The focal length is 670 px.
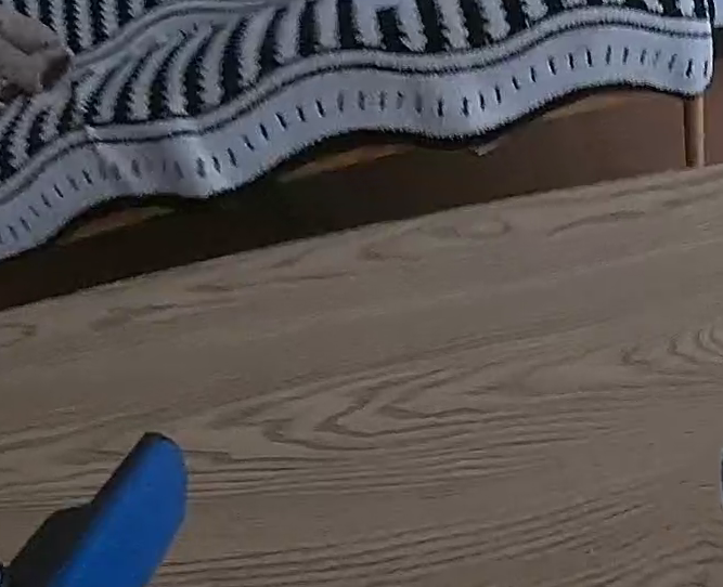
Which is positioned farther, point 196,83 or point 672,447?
point 196,83

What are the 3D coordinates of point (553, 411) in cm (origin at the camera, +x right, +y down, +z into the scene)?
(10.6, 6.7, 35.7)

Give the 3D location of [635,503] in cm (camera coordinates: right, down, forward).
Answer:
(13.2, 10.5, 29.7)

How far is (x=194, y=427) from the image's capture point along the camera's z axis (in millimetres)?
418

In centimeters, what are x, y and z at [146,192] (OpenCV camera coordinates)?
(-34.7, -15.7, 102.2)

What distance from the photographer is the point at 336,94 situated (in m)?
0.968

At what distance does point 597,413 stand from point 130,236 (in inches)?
40.35

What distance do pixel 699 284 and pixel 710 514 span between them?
180 mm

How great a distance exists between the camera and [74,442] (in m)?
0.432

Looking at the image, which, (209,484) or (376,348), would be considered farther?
(376,348)

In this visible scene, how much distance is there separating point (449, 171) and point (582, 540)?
111.9cm

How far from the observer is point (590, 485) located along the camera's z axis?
1.025 feet

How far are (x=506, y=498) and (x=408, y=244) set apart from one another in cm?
24.8

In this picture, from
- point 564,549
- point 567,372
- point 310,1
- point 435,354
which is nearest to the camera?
point 564,549

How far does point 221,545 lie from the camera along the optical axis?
0.340 meters

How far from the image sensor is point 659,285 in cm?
41.3

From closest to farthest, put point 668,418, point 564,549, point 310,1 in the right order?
point 564,549 < point 668,418 < point 310,1

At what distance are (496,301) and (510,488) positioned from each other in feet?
0.498

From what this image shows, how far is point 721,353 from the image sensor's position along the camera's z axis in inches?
13.90

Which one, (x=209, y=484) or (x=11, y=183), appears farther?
(x=11, y=183)

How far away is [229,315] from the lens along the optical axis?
504 millimetres

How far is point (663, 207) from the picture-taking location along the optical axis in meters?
0.478

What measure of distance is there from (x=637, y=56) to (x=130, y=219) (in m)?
0.876
